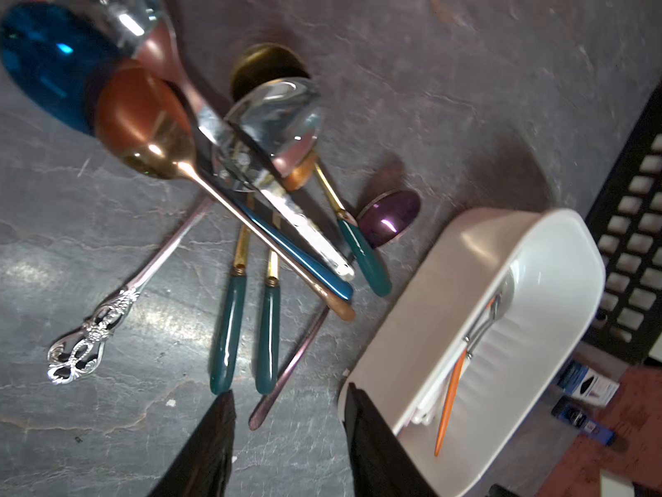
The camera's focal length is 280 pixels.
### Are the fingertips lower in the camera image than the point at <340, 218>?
Yes.

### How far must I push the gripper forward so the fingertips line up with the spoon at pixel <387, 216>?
114 mm more.

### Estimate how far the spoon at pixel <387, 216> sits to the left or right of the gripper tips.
Estimate: 64 mm to the right.

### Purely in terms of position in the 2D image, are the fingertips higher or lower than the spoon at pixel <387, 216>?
In the 2D image, the fingertips appear lower than the spoon at pixel <387, 216>.

